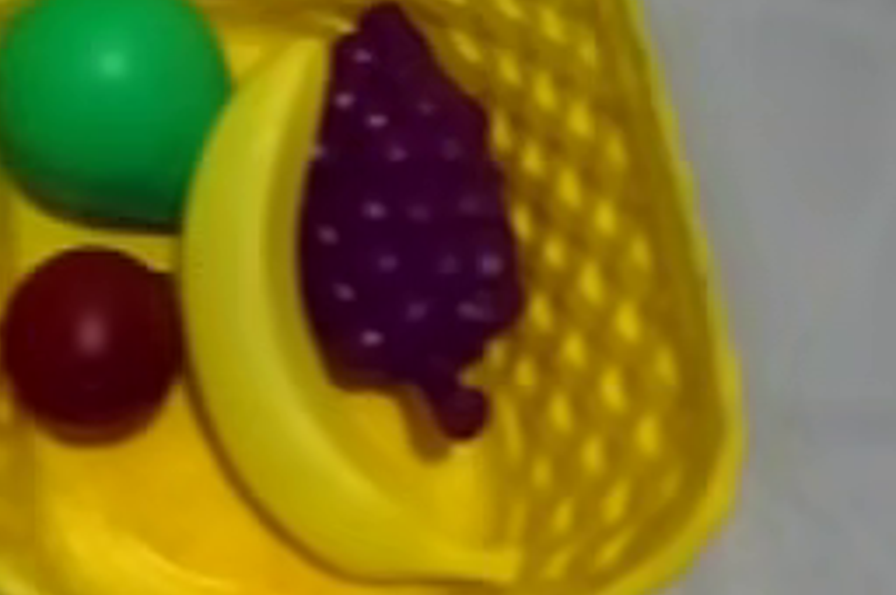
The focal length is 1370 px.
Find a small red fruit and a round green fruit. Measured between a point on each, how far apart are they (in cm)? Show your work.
Small red fruit: at (96, 337), depth ≈ 32.3 cm
Round green fruit: at (113, 96), depth ≈ 33.2 cm
Difference across the image ≈ 6.1 cm
Depth difference = 33.2 - 32.3 = 0.9 cm
Straight-line distance = √(difference across the image² + depth difference²) = √(6.1² + 0.9²) = 6.2 cm
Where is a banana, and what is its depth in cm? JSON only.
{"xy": [278, 379], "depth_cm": 33.6}
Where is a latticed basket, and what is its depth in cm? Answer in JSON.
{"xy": [684, 414], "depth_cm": 31.2}
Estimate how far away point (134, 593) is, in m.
0.342
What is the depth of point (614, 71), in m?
0.331
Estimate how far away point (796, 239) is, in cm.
43.3
